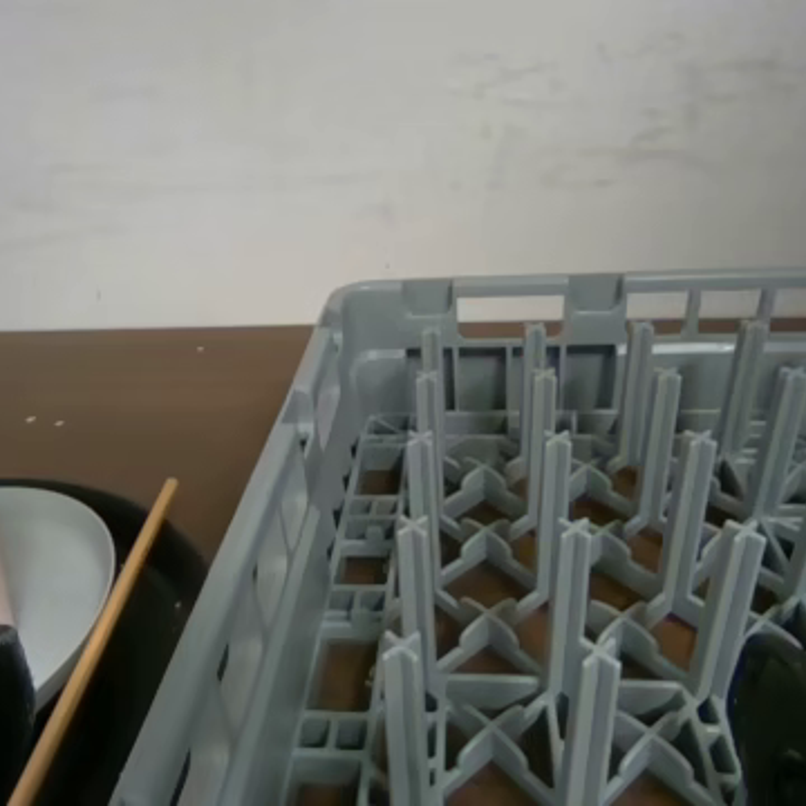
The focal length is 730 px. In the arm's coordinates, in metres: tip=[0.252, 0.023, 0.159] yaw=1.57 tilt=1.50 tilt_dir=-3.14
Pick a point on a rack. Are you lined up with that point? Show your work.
Rack: at (670, 516)
Spot straight below the gripper: below the picture
Gap right in the picture ≈ 0.115 m
Gap up in the picture ≈ 0.177 m
Picture right, in the arm's axes = (cos(yaw), sin(yaw)) = (cos(1.57), sin(1.57)) = (0.001, 1.000)
Picture up, in the arm's axes = (-sin(yaw), cos(yaw)) = (-1.000, 0.001)
Move = gap right × picture right + gap up × picture up = 0.115 × (0.001, 1.000) + 0.177 × (-1.000, 0.001) = (-0.177, 0.115) m
Target = tip + move = (0.252, 0.023) + (-0.177, 0.115) = (0.075, 0.138) m
Length of the move = √((-0.177)² + 0.115²) = 0.211 m
Lined up (within 0.02 m)? 0.211 ≥ 0.02, so no
